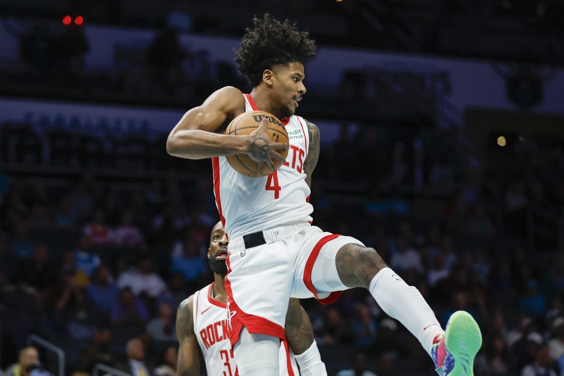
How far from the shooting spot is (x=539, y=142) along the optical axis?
21.6 meters

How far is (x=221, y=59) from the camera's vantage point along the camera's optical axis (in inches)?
736

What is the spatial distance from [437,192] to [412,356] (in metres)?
5.98

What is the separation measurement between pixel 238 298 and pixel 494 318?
9.37 metres

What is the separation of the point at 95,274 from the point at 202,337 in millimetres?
5769

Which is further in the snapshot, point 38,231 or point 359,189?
point 359,189

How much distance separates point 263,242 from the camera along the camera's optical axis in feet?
16.2

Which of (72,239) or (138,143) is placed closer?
(72,239)

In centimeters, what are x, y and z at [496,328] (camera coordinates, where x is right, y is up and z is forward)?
(340, -222, 1322)

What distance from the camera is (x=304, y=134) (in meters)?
5.31

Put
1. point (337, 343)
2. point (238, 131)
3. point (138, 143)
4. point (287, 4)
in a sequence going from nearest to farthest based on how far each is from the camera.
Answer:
point (238, 131) → point (337, 343) → point (138, 143) → point (287, 4)

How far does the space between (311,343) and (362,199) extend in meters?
11.4

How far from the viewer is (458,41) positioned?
20.6 meters

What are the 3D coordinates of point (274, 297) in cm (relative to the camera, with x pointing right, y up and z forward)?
(-4, -63, 485)

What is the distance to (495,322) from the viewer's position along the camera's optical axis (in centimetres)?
1328

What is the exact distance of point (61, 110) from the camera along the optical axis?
17672 millimetres

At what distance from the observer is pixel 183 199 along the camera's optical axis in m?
15.4

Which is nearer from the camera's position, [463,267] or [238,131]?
[238,131]

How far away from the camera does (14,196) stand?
13539mm

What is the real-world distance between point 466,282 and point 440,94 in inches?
279

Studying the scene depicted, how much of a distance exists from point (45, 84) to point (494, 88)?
35.8 feet

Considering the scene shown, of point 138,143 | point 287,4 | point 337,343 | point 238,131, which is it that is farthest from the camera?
point 287,4

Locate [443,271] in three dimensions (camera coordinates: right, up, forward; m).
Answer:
(2.77, -1.44, 14.33)
